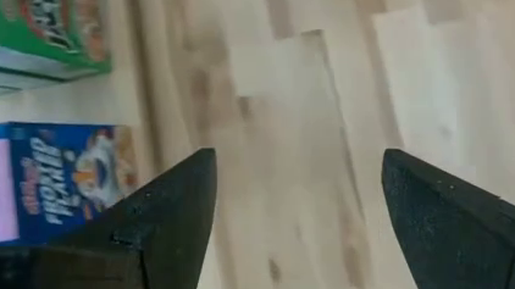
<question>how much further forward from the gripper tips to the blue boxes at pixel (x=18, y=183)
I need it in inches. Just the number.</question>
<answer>3.5</answer>
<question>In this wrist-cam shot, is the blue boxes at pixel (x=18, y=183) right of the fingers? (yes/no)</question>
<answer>No.</answer>
